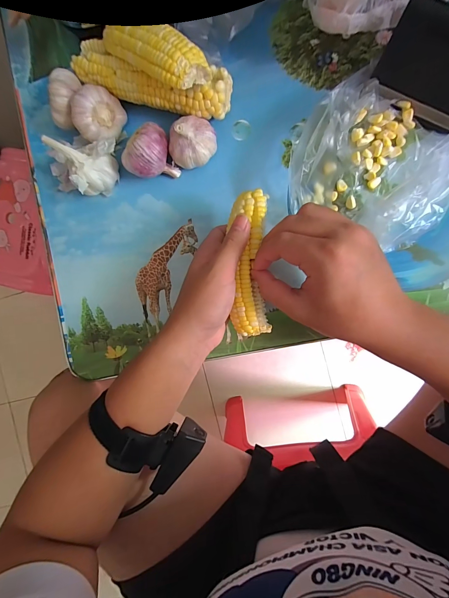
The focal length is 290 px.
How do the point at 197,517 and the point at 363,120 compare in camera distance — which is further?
the point at 197,517

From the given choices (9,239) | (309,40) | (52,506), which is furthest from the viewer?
(9,239)

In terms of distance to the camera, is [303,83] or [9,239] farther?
[9,239]

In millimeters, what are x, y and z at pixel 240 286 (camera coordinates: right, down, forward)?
(15, -12, 266)

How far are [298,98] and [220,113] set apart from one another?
0.087 meters

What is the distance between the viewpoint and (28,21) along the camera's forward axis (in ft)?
1.210

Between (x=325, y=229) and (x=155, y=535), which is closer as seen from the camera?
(x=325, y=229)

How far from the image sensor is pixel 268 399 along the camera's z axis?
814 mm

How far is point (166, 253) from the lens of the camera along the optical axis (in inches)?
13.30

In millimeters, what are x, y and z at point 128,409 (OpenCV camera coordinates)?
(-84, 97, 254)

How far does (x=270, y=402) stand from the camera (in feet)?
2.668

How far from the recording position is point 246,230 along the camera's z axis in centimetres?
24.6

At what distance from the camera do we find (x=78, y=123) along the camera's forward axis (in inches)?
12.02

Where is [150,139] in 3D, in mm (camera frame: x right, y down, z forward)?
(-75, -161, 290)

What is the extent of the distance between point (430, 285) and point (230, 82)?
0.952 ft

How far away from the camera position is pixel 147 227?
0.342 meters

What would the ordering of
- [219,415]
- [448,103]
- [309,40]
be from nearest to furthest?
1. [448,103]
2. [309,40]
3. [219,415]

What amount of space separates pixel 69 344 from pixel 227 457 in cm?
26.2

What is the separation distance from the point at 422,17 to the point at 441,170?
0.402 ft

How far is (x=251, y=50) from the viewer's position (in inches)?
12.54

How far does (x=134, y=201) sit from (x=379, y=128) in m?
0.274

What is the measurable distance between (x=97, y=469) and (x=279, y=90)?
0.418 metres

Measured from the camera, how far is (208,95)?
28.6 cm
